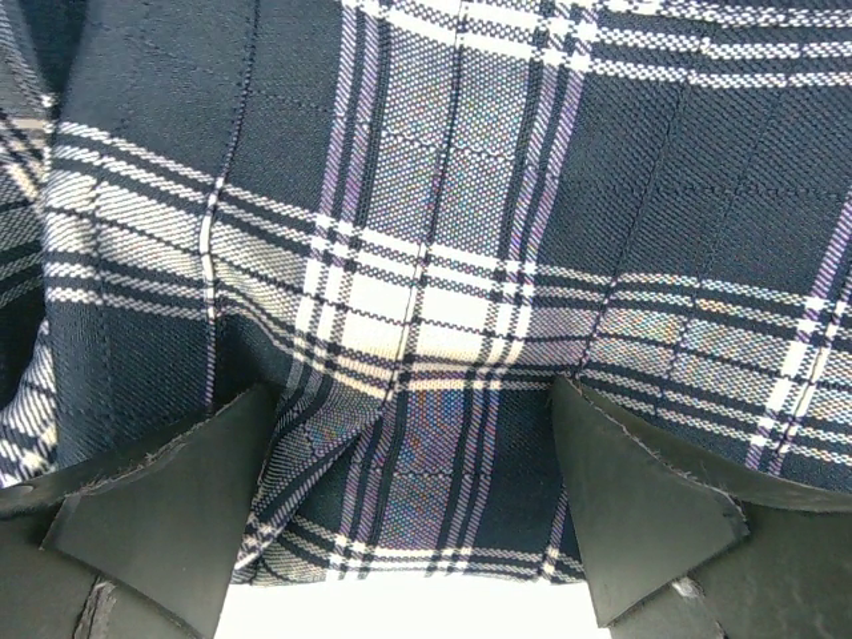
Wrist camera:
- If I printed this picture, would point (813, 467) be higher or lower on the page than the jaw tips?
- lower
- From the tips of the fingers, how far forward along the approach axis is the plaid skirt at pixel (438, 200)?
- 1.2 centimeters
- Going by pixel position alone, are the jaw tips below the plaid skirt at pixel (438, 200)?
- yes
